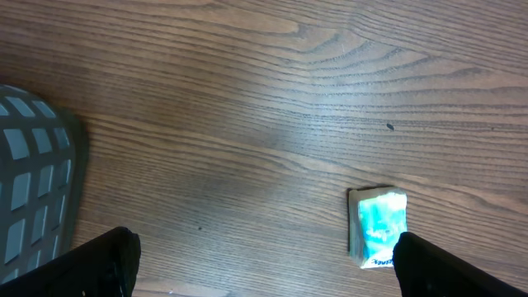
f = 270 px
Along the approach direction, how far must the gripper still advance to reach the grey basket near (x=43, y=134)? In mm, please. ~99 mm
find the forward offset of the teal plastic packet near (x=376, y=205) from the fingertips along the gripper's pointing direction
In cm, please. ~13.1 cm
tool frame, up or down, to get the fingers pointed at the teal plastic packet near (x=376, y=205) down
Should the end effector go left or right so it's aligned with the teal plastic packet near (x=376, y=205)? right
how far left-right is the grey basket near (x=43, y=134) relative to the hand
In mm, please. 154 mm to the left
